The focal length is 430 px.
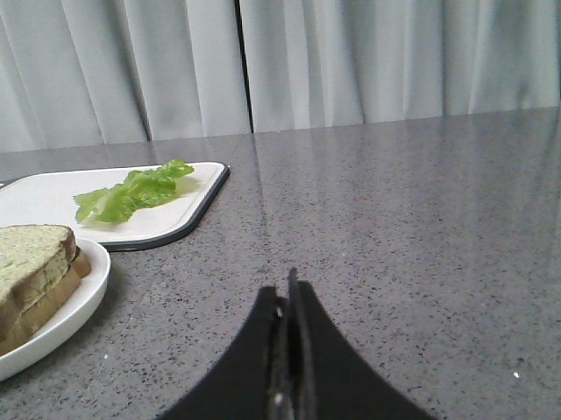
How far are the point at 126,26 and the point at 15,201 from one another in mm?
368

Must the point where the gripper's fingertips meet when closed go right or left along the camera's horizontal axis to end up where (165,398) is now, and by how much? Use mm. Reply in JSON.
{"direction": "left", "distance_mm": 61}

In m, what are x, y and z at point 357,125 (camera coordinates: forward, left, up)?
(0.756, -0.139, 0.130)

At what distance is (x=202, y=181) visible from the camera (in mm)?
531

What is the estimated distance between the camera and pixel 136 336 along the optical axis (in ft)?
0.906

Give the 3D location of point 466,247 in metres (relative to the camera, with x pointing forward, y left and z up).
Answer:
(0.336, -0.146, -0.037)

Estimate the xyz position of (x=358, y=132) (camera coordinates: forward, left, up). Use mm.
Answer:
(709, -133, 111)

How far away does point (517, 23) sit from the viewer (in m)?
0.688

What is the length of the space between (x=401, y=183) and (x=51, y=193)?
0.430 m

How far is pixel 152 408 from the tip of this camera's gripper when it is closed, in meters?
0.145

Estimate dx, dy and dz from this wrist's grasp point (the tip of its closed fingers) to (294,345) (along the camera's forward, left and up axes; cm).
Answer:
(-2.7, 0.0, 0.2)

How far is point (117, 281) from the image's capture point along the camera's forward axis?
34.3 centimetres

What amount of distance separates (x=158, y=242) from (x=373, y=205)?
8.22 inches

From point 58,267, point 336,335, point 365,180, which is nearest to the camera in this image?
point 336,335

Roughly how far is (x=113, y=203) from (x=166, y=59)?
40.1 cm

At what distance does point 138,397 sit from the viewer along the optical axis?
0.229 meters

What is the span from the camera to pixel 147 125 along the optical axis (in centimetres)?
80.8

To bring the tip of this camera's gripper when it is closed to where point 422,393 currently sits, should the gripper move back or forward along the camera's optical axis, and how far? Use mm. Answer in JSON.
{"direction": "forward", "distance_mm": 96}

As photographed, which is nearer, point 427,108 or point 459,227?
point 459,227

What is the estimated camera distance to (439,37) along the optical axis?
694mm

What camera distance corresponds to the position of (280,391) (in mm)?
84

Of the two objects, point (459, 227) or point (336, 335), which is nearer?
point (336, 335)

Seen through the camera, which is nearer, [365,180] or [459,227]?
[459,227]

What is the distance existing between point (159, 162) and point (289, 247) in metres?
0.369

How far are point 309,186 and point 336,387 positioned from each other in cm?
43.2

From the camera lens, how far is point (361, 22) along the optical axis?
70.3cm

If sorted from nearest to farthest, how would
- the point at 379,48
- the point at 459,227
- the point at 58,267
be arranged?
the point at 58,267 → the point at 459,227 → the point at 379,48
